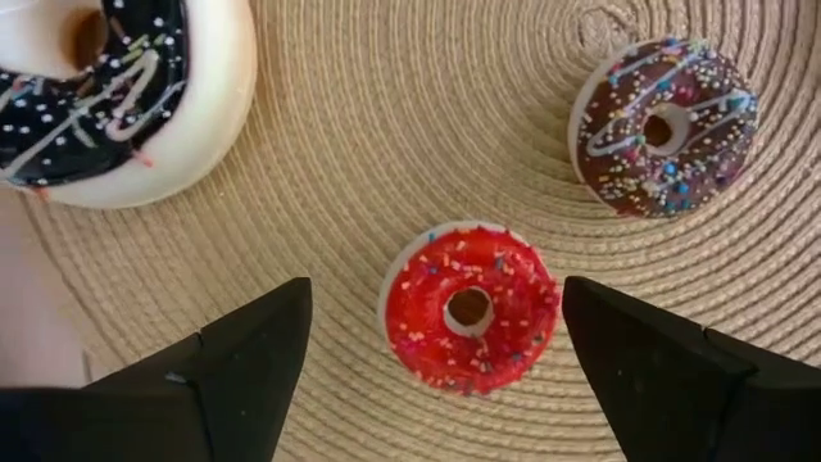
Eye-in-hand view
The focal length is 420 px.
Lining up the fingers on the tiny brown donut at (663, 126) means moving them 0.062 metres to the right and 0.042 metres up.
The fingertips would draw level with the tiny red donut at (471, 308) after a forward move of 0.016 metres.
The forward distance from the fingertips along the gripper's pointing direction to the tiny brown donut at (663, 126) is 0.026 metres.
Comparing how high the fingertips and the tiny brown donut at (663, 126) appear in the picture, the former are lower.
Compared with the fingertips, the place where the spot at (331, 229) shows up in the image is higher.
